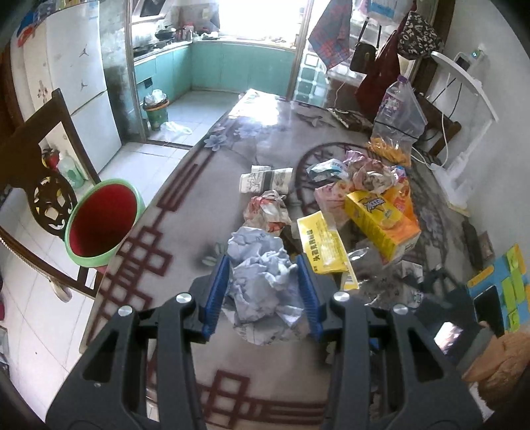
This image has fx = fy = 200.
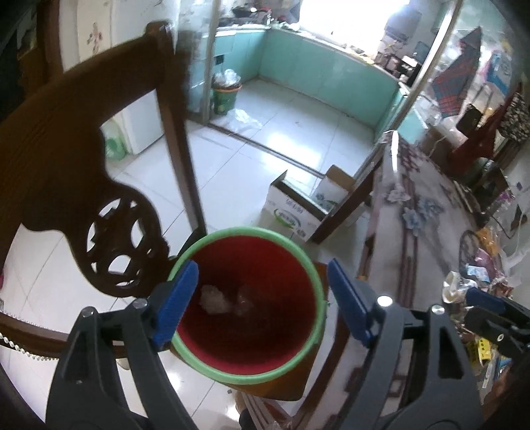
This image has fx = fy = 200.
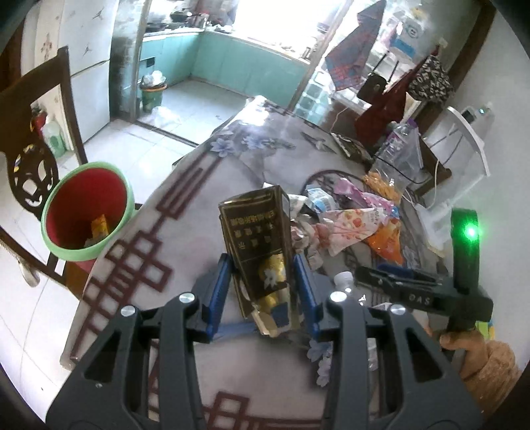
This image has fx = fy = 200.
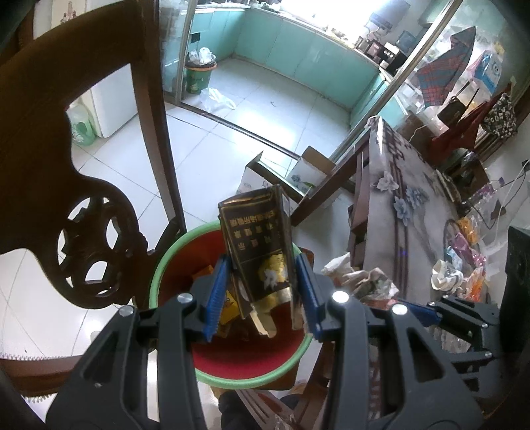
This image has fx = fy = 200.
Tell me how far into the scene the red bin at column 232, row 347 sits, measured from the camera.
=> 32 centimetres
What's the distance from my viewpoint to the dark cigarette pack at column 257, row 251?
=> 11 centimetres
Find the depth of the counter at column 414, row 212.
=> 36 centimetres
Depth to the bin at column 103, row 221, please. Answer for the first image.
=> 48 centimetres
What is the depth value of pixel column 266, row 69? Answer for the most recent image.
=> 213 centimetres
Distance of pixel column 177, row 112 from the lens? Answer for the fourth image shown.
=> 130 centimetres
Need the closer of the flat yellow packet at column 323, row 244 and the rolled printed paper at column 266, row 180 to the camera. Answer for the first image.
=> the flat yellow packet
